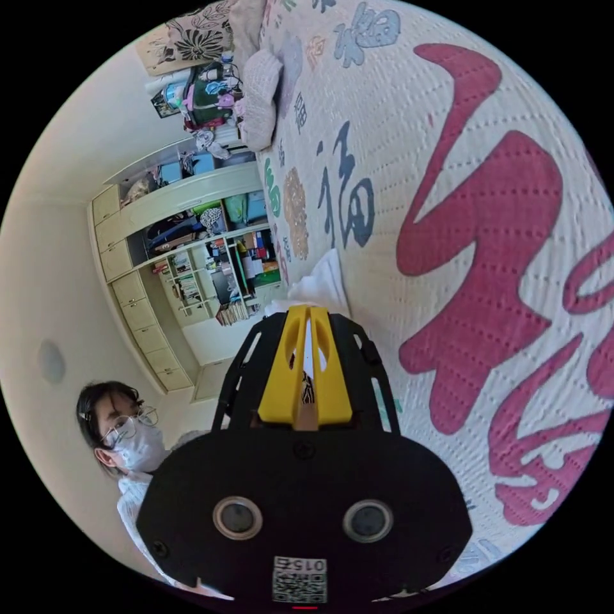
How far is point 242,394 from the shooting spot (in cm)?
6.4

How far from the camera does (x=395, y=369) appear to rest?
0.377 ft

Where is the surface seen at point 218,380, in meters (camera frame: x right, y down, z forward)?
(-1.411, 1.078, 2.486)

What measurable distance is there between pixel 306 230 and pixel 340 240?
108mm

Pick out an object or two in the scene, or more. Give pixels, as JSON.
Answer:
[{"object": "shirt", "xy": [325, 281]}]

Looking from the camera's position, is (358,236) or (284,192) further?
(284,192)

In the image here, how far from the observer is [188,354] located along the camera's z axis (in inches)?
98.46

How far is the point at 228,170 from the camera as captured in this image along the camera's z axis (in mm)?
1450

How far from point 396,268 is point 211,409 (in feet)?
8.81

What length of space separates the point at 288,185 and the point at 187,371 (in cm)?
305.1

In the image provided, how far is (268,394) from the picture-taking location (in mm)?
65

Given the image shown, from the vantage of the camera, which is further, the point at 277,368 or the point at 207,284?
the point at 207,284

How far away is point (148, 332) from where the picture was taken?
1903 mm

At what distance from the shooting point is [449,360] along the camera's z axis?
0.07 m

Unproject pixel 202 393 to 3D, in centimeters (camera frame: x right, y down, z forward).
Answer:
(-162.7, 125.1, 230.6)

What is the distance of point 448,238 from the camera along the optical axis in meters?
0.06

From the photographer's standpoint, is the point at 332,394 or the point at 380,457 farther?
the point at 332,394

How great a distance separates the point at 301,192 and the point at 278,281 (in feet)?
6.63
